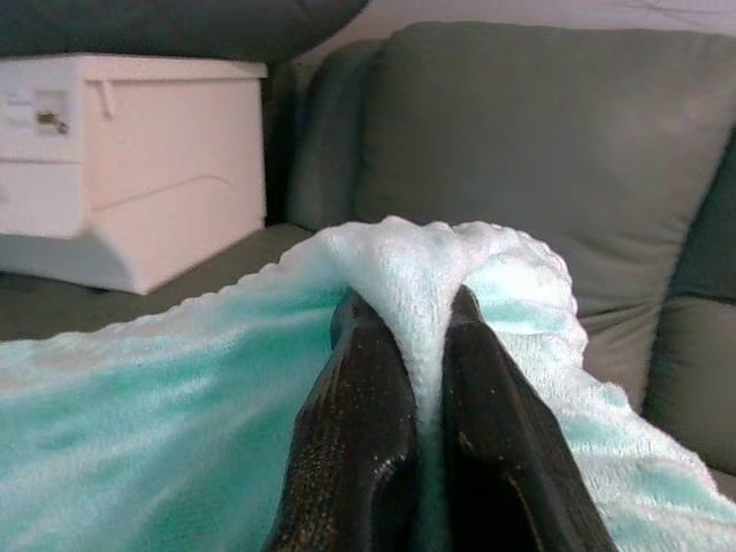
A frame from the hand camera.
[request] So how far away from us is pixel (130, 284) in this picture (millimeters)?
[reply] 623 mm.
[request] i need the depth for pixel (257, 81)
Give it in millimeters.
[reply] 796 mm.
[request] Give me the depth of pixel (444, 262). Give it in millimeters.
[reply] 90 mm.
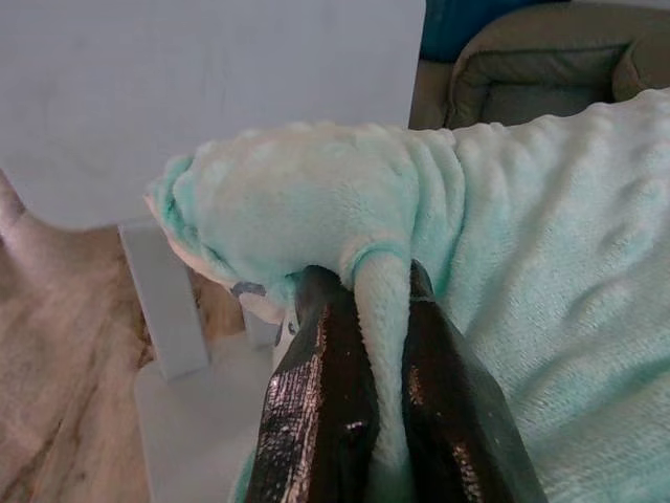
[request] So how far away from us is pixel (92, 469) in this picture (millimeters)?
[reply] 634 mm.
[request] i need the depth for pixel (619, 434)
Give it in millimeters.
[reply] 73 mm.
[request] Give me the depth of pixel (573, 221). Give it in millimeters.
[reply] 114 mm.
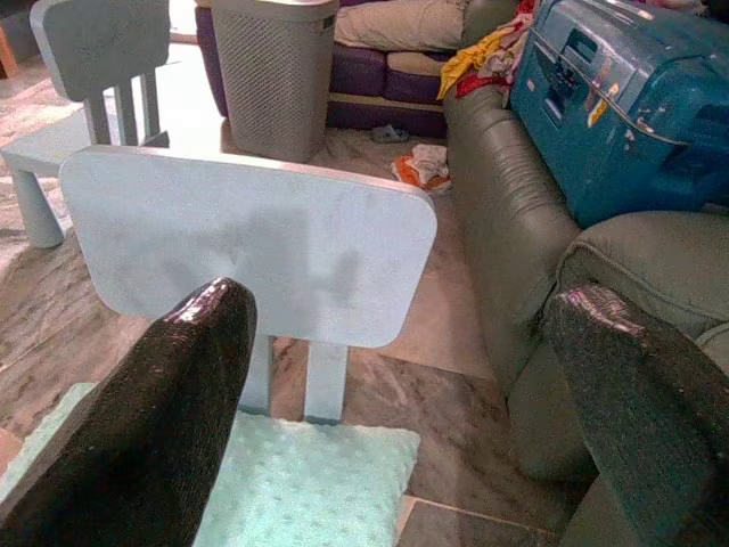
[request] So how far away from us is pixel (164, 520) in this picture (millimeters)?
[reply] 63 mm.
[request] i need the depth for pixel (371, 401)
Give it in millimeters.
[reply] 988 mm.
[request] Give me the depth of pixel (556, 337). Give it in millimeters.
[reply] 102 mm.
